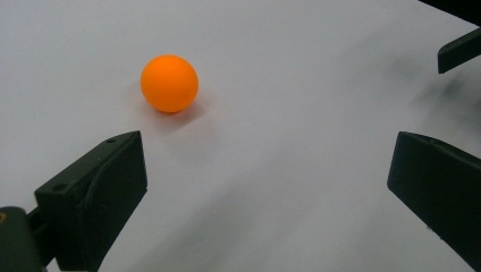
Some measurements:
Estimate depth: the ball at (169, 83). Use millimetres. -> About 164mm
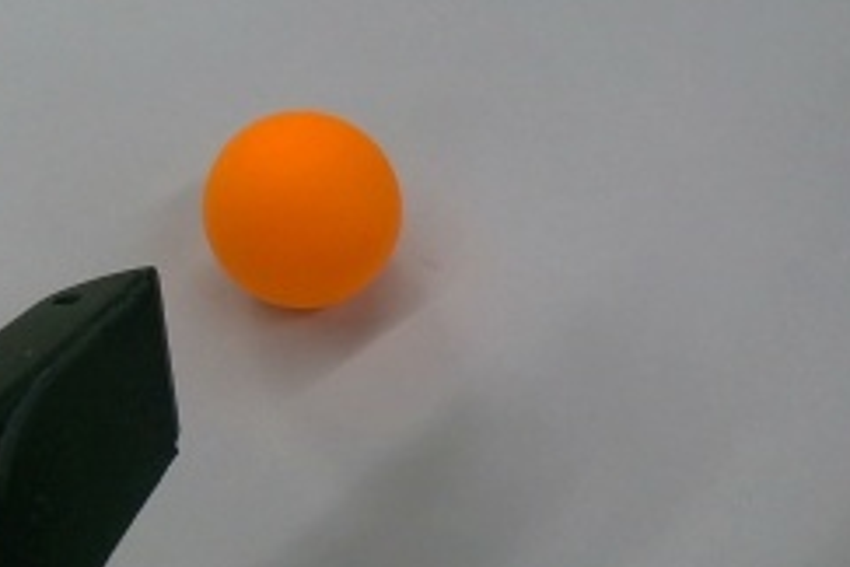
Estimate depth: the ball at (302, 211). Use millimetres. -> About 144mm
